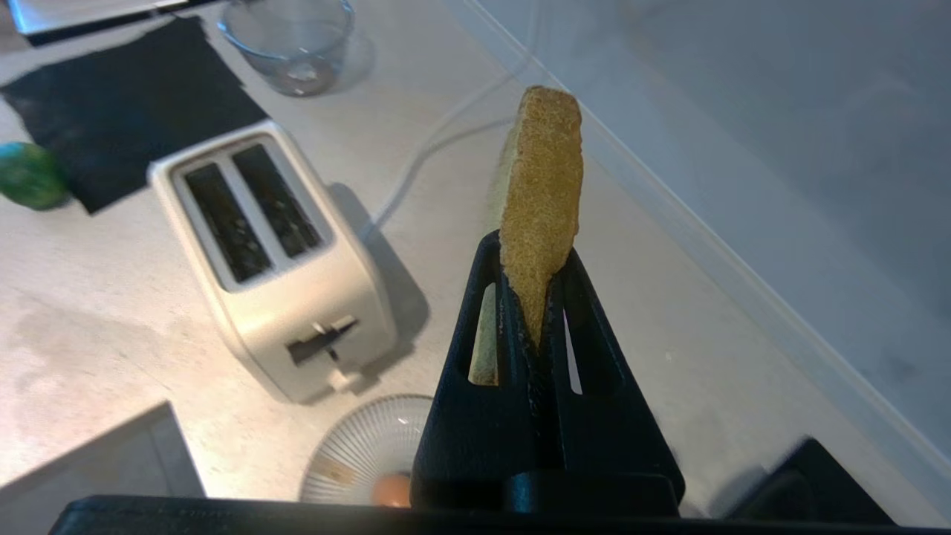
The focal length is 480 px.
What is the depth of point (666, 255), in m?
0.613
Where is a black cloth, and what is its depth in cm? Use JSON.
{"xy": [123, 105], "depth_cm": 67.2}
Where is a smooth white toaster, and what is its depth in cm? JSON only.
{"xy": [282, 264], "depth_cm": 38.4}
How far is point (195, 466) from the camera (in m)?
0.457
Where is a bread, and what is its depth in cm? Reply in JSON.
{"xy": [539, 164], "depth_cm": 11.6}
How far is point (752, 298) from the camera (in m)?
0.580
